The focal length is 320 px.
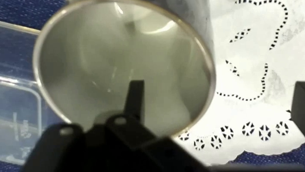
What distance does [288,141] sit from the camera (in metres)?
0.320

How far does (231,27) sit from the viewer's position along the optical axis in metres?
0.255

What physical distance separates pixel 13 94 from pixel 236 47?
0.184m

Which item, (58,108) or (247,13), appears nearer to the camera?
(58,108)

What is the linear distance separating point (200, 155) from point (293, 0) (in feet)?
0.619

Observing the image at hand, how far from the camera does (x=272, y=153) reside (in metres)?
0.333

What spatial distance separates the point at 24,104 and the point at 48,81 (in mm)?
119

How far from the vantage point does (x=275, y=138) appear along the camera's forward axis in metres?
0.320

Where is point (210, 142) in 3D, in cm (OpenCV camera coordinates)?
(6.1, 5.9, 33.6)

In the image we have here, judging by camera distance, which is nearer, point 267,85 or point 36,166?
point 36,166

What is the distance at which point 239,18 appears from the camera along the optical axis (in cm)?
24.9

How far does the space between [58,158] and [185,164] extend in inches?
1.53

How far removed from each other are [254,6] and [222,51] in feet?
0.154

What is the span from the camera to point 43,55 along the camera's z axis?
0.461ft

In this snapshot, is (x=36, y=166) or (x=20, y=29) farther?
(x=20, y=29)

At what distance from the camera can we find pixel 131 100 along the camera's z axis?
0.452ft

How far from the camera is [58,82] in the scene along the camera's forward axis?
15.7 cm

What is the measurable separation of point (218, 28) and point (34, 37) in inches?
6.30

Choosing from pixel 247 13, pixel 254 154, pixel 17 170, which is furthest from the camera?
pixel 17 170

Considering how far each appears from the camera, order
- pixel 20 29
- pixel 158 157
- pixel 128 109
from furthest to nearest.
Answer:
pixel 20 29 > pixel 128 109 > pixel 158 157

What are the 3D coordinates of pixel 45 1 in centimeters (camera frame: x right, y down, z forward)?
(-8.9, -7.1, 26.1)

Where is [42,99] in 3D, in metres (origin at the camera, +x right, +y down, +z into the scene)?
(-0.086, 0.010, 0.251)

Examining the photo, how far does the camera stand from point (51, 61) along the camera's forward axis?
0.488 feet
